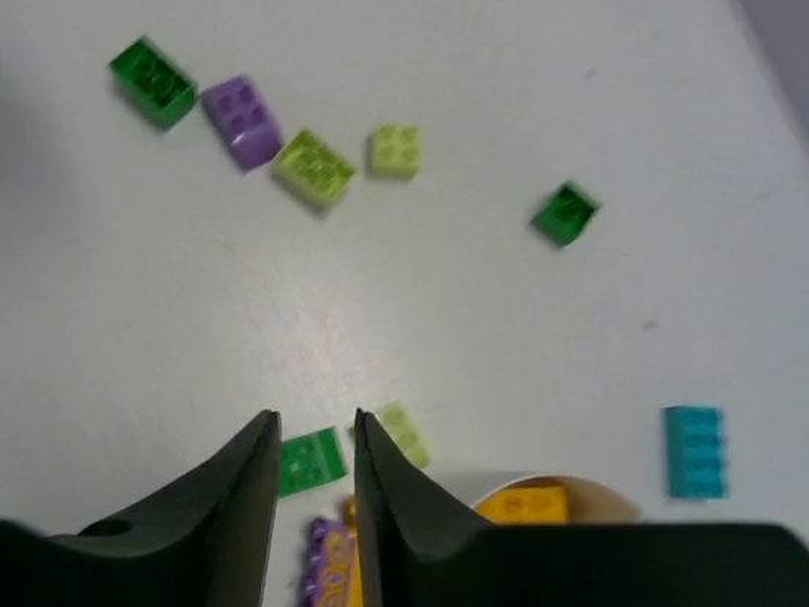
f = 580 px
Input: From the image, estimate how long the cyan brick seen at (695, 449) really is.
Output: Approximately 63 millimetres.
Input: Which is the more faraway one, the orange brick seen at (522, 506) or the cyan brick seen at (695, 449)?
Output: The cyan brick.
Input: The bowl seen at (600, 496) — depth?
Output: Approximately 303 millimetres.
